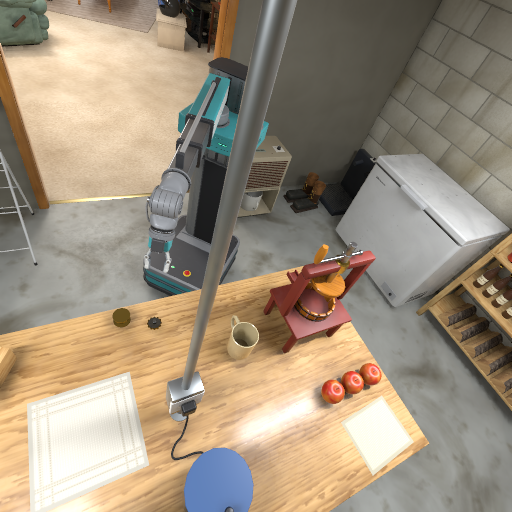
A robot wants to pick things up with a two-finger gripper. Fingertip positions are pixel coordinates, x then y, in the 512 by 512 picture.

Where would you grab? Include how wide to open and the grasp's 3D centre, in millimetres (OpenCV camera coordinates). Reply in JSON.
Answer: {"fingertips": [[323, 380], [341, 405]], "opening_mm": 90, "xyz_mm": [251, 446, 1032]}

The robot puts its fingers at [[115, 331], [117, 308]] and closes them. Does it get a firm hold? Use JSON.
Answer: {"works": true}

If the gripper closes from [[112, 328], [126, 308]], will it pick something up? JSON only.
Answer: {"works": true}

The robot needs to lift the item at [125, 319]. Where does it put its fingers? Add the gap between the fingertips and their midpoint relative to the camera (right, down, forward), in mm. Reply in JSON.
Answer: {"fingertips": [[109, 321], [133, 317]], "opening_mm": 73, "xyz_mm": [-447, 211, 1052]}

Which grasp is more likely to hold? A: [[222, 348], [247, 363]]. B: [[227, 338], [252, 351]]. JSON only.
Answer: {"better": "B", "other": "misses"}

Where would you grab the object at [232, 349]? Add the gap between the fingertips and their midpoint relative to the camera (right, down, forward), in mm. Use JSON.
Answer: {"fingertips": [[227, 338], [250, 354]], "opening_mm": 90, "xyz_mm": [-54, 290, 1016]}

